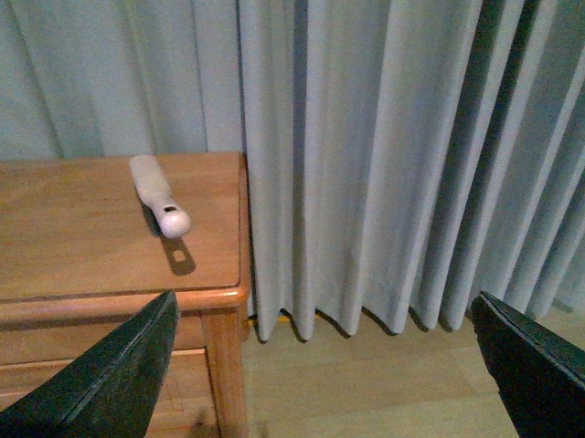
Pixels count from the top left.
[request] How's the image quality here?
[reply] Clear enough, slightly soft, evenly lit.
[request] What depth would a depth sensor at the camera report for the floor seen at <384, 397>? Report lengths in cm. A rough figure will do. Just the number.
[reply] 85
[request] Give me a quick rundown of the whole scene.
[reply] A wooden cabinet with a brown top stands on the left, with a pale, elongated object with a rounded end lying on it. Long grey-blue curtains hang behind and to the right, above a plain tan floor. Two dark gripper fingers poke in from the lower corners.
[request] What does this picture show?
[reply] It shows a pale elongated object on top of a wooden cabinet beside long grey-blue curtains, with dark gripper fingers in the lower corners.
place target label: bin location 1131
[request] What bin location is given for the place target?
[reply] The place target's bin location is 1131.
